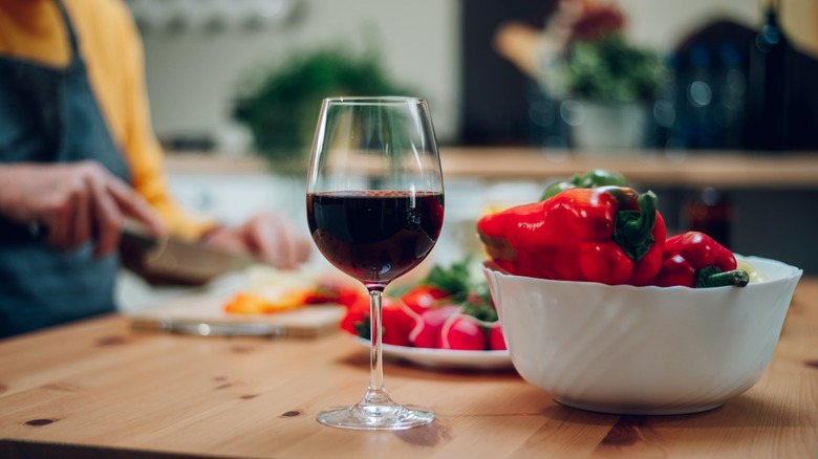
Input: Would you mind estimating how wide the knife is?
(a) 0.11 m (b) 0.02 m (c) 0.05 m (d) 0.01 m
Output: c
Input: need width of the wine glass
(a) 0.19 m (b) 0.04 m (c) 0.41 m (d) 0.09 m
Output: d
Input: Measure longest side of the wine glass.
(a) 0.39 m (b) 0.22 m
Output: b
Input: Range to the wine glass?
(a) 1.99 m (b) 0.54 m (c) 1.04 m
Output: c
